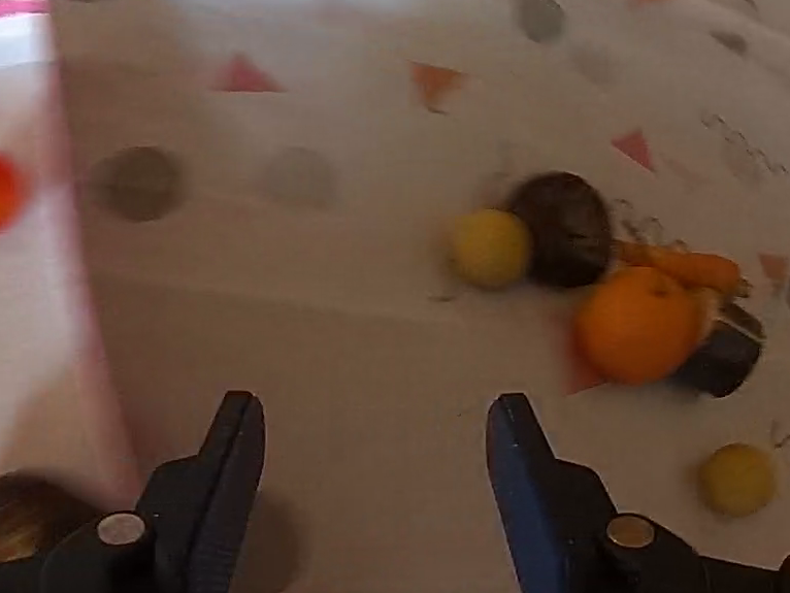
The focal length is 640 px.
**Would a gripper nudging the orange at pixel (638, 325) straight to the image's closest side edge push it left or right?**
Right.

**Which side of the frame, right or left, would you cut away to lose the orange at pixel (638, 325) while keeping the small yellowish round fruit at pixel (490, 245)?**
Right.

